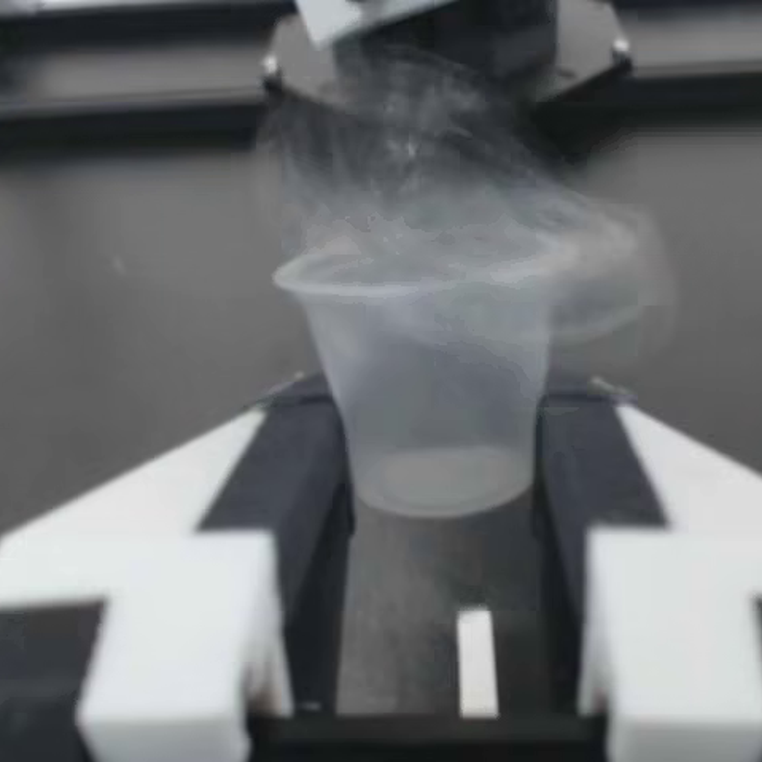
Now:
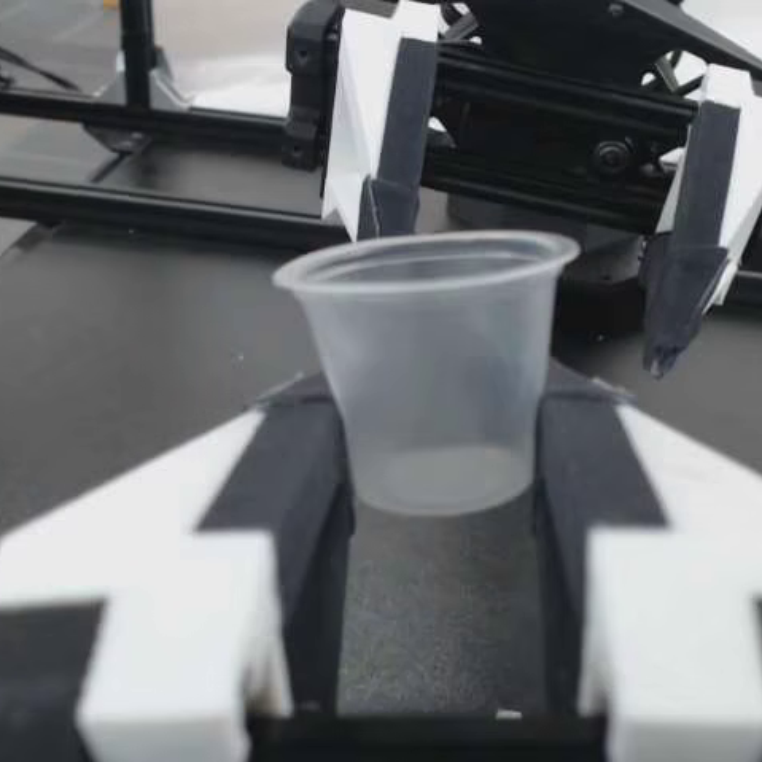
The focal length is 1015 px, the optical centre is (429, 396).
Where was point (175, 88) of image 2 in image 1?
out of view
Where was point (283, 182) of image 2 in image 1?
[154, 68]
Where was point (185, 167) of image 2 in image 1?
[40, 71]
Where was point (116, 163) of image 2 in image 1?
out of view
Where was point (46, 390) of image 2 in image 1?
out of view
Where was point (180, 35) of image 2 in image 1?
out of view
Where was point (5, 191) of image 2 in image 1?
out of view
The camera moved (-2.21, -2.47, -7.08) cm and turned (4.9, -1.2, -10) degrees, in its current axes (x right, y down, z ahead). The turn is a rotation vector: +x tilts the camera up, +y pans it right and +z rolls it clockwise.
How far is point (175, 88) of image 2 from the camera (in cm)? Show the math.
Same point in image 1: out of view, so can't triangulate
Estimated depth ≈ 82.2 cm
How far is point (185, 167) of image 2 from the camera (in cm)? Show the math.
Same point in image 1: (40, 71)
Lens distortion: small
Without the rotation = (40, 71) rotated by (-4.9, 1.2, 10) degrees = (126, 108)
Parallax in x = 126 - 185 = -59 px
Pixels from centre = 126 - 429 = -303 px
Depth = (focal length · move right - pixels from centre · move ahead) / parallax = (1015 · (-2.21) - (-303) · (-7.08)) / (-59) = (-2243.15 - 2145.24) / (-59) = -4388.39 / (-59) = 74.4 cm
